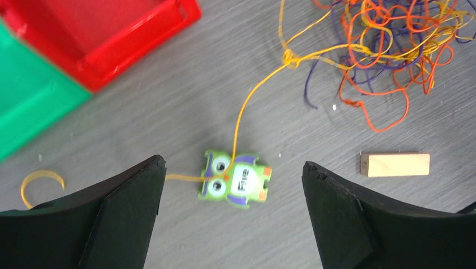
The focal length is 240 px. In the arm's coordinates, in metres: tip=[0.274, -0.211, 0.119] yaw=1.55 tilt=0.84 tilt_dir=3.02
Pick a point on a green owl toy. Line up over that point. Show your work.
Green owl toy: at (236, 179)
Spot straight below the gripper: (223, 149)
Error right in the image ≈ 0.013 m
Error up in the image ≈ -0.029 m
Image right, in the arm's axes = (cos(yaw), sin(yaw)) = (cos(1.55), sin(1.55)) = (0.021, 1.000)
Image up, in the arm's axes = (-sin(yaw), cos(yaw)) = (-1.000, 0.021)
Move = error right × image right + error up × image up = 0.013 × (0.021, 1.000) + (-0.029) × (-1.000, 0.021) = (0.029, 0.012) m
New position = tip + move = (0.274, -0.211) + (0.029, 0.012) = (0.303, -0.199) m
Length of the move = √(0.029² + 0.012²) = 0.031 m
Lined up already (within 0.02 m)? 0.031 ≥ 0.02, so no
